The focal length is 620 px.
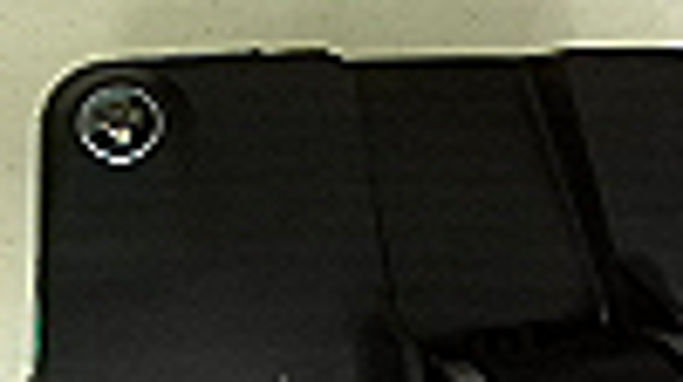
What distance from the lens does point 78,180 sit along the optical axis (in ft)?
1.405

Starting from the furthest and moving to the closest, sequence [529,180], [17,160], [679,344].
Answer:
[17,160], [529,180], [679,344]

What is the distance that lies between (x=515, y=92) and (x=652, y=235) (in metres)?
0.167

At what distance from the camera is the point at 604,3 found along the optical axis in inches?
35.28

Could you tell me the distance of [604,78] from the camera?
1.710ft

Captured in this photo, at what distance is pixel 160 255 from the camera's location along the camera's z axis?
0.428 m

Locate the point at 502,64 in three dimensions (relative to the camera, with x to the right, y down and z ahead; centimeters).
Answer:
(14.8, -11.7, 55.7)

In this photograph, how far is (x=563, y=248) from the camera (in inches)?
19.69

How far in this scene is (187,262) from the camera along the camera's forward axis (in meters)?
0.429

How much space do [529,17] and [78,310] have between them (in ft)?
2.319

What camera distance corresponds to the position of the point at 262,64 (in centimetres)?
46.8

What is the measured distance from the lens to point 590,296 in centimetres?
48.9

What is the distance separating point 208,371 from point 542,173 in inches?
12.10

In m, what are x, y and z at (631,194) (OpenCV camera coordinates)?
(0.236, 0.003, 0.494)

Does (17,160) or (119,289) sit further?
(17,160)

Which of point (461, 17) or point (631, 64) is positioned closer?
point (631, 64)

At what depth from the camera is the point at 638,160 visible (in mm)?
505

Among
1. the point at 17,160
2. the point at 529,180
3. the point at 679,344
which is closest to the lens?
the point at 679,344

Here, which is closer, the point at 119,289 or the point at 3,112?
the point at 119,289

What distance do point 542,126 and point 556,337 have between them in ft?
0.596

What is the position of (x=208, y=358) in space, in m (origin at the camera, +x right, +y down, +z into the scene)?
(-0.085, 0.108, 0.417)

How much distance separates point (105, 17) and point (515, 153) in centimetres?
50.6

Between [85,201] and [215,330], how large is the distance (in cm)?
12.3
